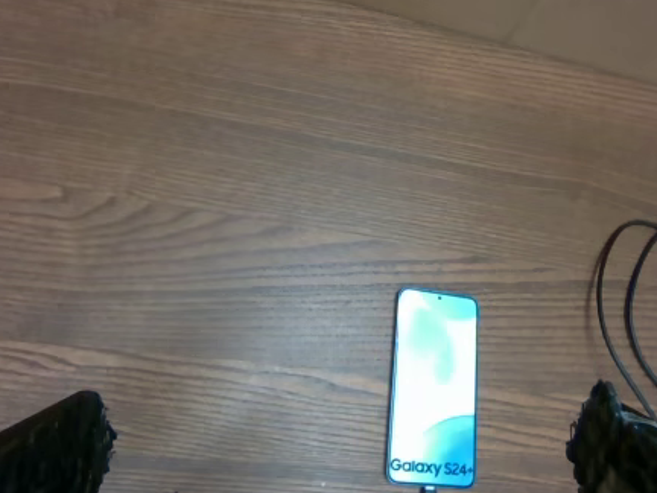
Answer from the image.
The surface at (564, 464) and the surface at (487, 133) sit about 13 inches from each other.
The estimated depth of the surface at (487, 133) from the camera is 20 inches.
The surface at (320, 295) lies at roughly 17 inches from the camera.
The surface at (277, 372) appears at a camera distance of 16 inches.
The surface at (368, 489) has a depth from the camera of 15 inches.
